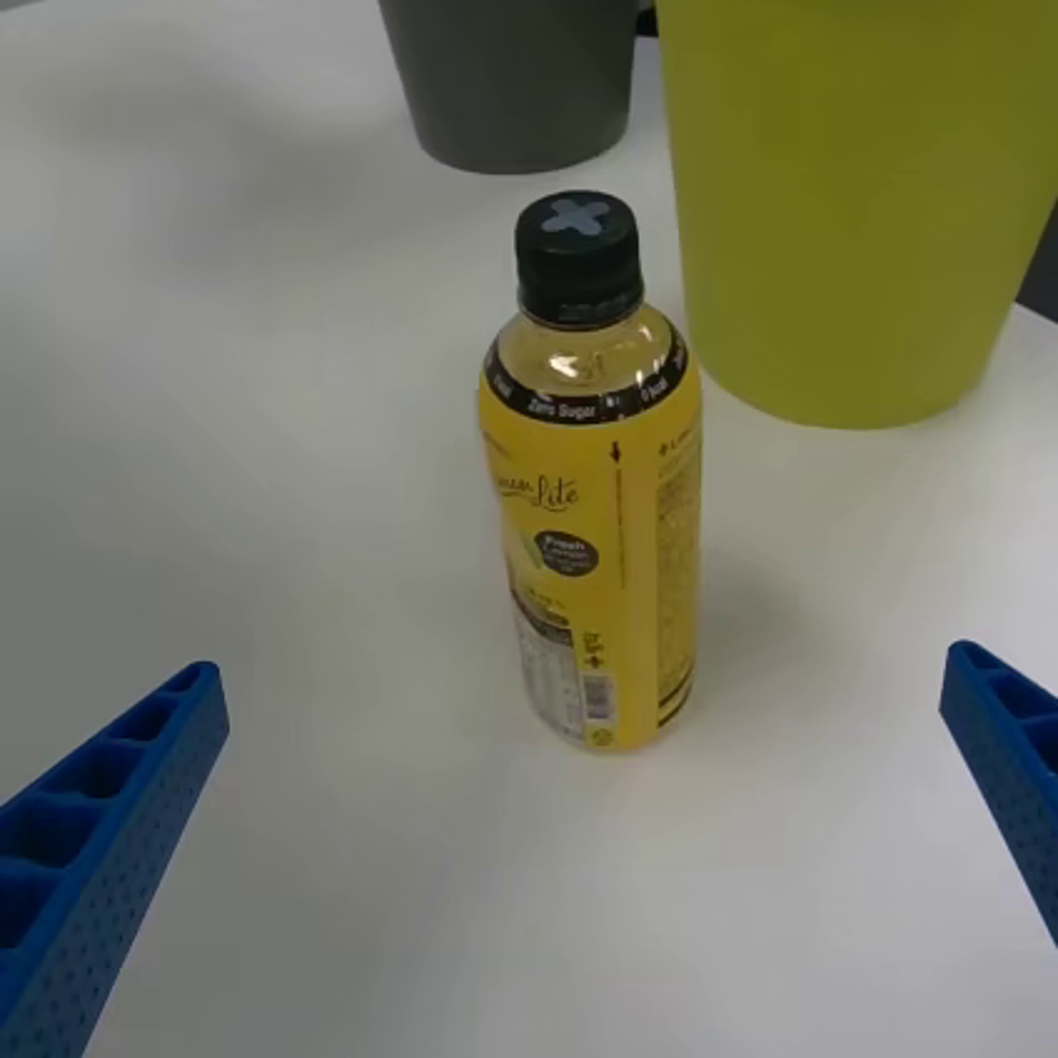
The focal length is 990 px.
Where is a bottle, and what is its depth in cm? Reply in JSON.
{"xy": [592, 477], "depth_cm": 25.5}
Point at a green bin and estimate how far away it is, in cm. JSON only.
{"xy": [902, 118], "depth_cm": 34.5}
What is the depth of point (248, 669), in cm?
38.9
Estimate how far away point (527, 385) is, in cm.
25.2
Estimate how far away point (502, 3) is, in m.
0.58
